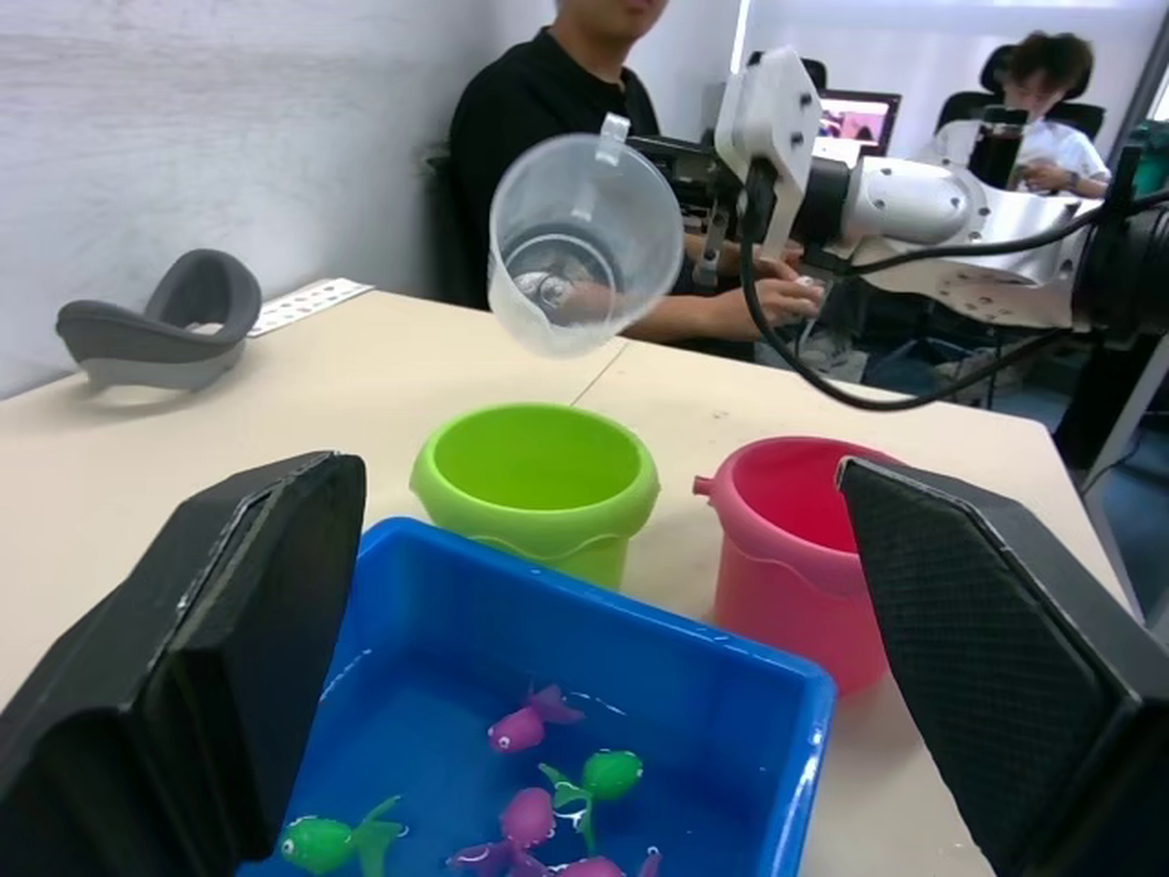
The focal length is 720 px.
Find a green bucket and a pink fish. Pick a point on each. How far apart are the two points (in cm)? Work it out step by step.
Green bucket: pixel (581, 510), depth ~ 32.7 cm
Pink fish: pixel (517, 731), depth ~ 29.9 cm
Gap across the image ~ 9.4 cm
Depth gap = 32.7 - 29.9 = 2.8 cm
Distance = sqrt(gap across the image**2 + depth gap**2) = sqrt(9.4**2 + 2.8**2) = 9.8 cm
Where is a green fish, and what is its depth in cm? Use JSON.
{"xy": [318, 845], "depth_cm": 24.8}
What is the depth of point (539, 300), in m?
0.425
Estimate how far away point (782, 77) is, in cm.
31.5
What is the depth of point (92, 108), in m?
0.608
